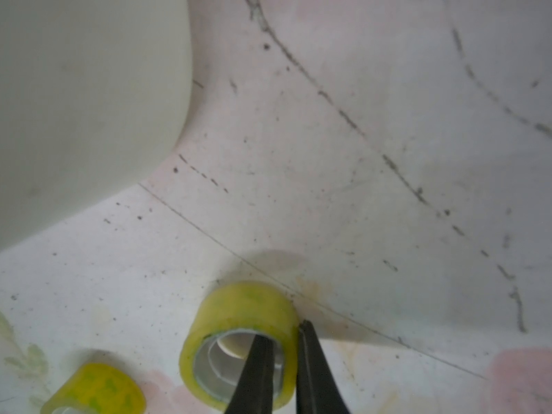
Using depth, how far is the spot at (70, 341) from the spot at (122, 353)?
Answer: approx. 1.2 inches
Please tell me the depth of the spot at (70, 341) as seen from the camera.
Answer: approx. 5.2 inches
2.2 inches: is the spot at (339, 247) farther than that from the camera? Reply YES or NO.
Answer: YES
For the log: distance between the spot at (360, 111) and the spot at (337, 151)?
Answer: approx. 0.5 inches
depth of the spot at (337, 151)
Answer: approx. 2.9 inches
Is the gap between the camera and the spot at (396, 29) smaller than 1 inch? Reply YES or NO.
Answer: NO
